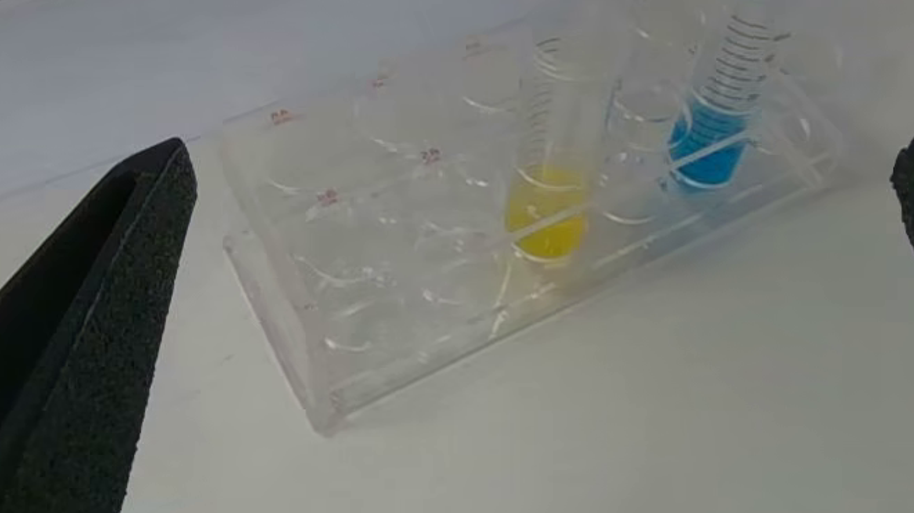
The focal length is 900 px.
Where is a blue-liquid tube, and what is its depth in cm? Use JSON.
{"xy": [737, 53], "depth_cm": 29.4}
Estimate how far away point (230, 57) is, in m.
0.395
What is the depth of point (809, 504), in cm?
30.7
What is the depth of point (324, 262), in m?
0.341
